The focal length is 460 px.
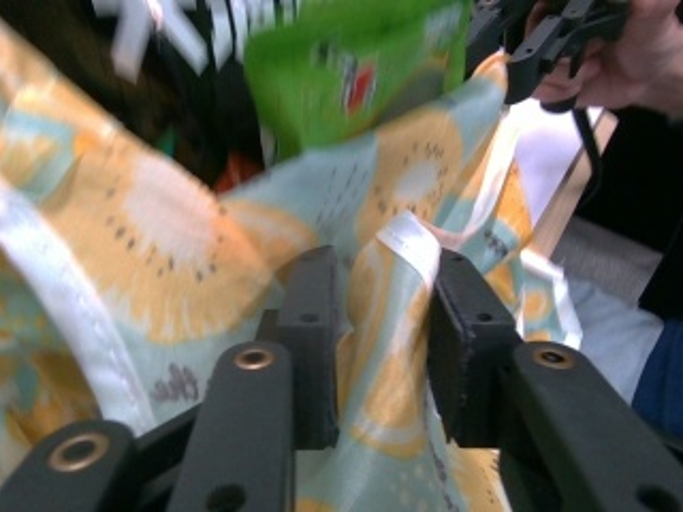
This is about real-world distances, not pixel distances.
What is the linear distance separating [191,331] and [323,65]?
69 mm

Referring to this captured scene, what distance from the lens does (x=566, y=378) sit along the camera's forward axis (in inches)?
2.54

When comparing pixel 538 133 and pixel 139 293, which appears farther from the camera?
pixel 538 133

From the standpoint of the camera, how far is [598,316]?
40.9 cm

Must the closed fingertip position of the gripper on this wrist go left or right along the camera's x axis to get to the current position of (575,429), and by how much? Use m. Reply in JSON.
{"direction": "right", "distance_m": 0.025}

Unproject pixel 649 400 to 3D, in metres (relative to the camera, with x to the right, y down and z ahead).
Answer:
(0.227, 0.106, 0.343)

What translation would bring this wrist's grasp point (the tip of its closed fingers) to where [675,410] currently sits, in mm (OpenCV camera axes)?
(233, 114, 221)

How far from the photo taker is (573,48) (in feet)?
0.779

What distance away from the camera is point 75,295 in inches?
3.07

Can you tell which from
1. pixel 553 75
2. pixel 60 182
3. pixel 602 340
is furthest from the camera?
pixel 602 340

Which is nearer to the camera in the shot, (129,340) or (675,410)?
(129,340)

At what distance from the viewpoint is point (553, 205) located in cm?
36.5

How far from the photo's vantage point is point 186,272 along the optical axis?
0.293ft

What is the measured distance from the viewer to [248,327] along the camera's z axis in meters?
0.095

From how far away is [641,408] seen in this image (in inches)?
13.40

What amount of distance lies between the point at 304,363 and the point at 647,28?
29.0cm

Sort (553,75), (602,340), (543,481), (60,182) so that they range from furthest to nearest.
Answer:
(602,340) → (553,75) → (60,182) → (543,481)

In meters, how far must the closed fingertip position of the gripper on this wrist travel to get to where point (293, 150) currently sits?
0.026

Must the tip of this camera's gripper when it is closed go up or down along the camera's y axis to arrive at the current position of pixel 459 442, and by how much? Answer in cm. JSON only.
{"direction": "down", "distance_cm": 3.6}

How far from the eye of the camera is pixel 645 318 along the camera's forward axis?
419 mm

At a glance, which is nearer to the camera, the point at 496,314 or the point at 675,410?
the point at 496,314

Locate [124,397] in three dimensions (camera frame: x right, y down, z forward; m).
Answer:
(-0.037, 0.024, 0.079)

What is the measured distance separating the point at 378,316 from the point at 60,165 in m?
0.073

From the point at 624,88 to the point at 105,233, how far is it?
341 millimetres

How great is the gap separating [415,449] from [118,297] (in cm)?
6.1

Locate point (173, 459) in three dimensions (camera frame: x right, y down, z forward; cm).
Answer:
(-2.4, 2.9, 6.5)

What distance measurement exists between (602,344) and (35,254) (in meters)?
0.413
